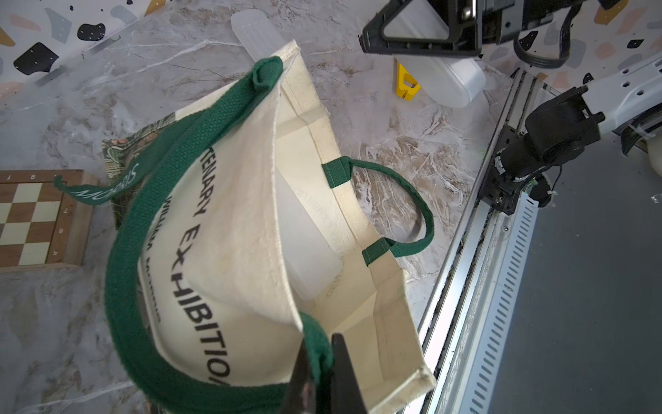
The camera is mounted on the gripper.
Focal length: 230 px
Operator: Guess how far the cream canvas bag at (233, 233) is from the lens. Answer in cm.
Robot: roughly 10.7 centimeters
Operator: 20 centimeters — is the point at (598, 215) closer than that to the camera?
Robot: no
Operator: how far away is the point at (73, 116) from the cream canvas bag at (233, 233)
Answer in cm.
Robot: roughly 47.4 centimeters
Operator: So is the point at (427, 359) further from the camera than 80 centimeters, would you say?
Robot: no
